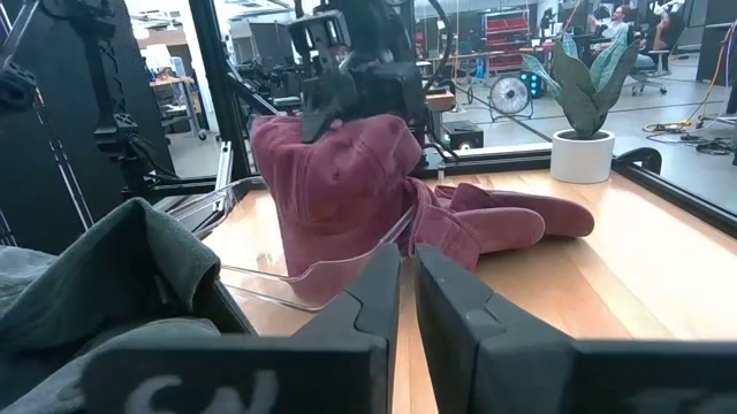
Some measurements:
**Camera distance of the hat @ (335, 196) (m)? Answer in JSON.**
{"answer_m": 0.316}

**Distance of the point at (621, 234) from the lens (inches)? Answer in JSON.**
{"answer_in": 18.9}

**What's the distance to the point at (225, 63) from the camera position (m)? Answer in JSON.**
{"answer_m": 0.717}

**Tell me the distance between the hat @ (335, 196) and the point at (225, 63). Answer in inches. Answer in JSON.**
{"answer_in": 21.4}

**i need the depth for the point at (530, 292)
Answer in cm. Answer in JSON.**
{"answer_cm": 39.2}

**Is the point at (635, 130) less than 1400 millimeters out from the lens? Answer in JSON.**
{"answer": false}

